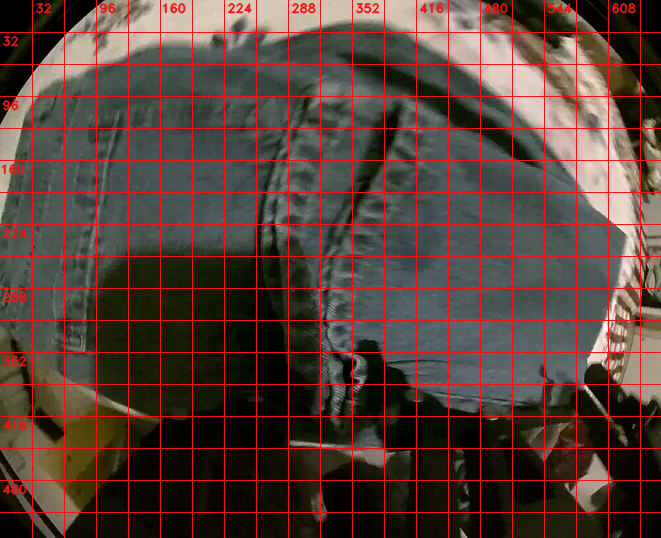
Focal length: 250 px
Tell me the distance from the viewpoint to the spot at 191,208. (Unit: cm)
Somewhere near 10.0cm.

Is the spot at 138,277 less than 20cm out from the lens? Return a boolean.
True

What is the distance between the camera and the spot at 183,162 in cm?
The depth is 9.5cm.

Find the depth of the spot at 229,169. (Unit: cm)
Around 10.0cm.

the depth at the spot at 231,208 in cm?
Depth: 10.4cm.

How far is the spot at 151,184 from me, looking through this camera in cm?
It's 9.4cm away.

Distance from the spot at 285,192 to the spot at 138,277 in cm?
Close to 8.6cm.

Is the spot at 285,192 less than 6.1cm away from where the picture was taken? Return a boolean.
False

